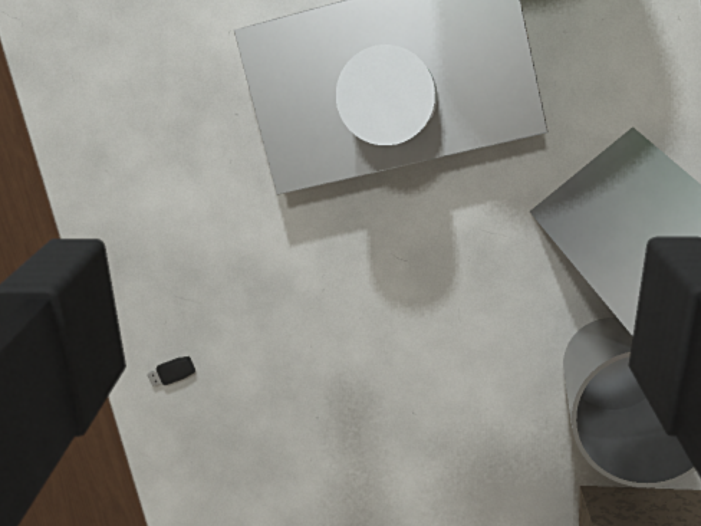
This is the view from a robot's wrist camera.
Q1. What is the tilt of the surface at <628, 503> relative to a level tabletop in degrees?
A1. About 90 deg

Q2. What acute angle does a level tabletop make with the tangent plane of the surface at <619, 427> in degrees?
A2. About 84 deg

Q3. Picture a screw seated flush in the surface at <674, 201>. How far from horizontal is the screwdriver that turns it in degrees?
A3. About 42 deg

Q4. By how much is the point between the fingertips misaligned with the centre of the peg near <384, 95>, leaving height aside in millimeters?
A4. About 40 mm

